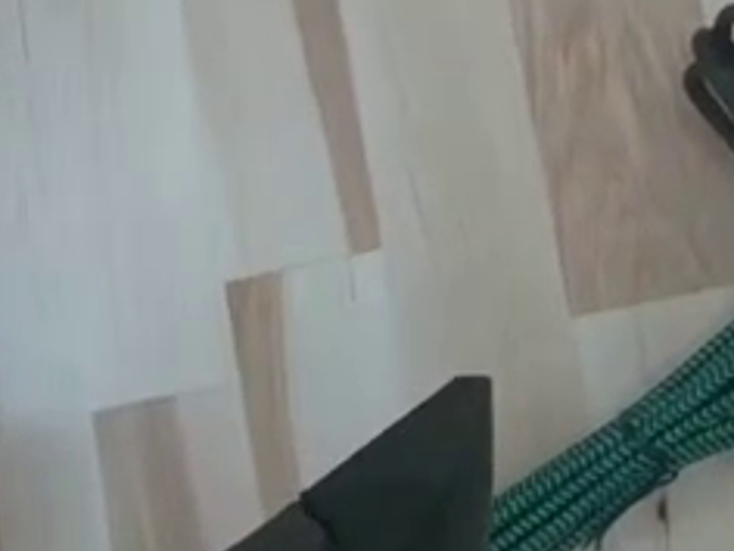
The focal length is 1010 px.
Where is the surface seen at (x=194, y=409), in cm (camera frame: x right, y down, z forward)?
(-4.4, 3.5, 27.5)

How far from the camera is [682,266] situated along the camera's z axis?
234 millimetres

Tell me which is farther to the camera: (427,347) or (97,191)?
(97,191)

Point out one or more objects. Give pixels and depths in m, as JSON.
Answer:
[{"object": "light wooden plank table", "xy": [157, 141], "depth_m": 0.282}]

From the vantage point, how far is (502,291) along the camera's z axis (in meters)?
0.249

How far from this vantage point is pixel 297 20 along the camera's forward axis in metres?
0.270

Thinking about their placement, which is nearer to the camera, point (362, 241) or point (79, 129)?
point (362, 241)

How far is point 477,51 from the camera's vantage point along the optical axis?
25.3 cm

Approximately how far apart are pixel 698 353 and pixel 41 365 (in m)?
0.177

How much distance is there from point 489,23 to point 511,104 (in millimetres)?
22

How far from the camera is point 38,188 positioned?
0.963 ft

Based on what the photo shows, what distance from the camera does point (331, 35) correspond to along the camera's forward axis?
267mm

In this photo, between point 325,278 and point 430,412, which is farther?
point 325,278

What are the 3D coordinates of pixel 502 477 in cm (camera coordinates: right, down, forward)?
(3.4, 5.0, 24.7)

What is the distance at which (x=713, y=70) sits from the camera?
0.212m

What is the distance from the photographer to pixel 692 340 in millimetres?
233

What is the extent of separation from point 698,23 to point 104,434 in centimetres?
18.8

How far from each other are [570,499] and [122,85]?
164mm
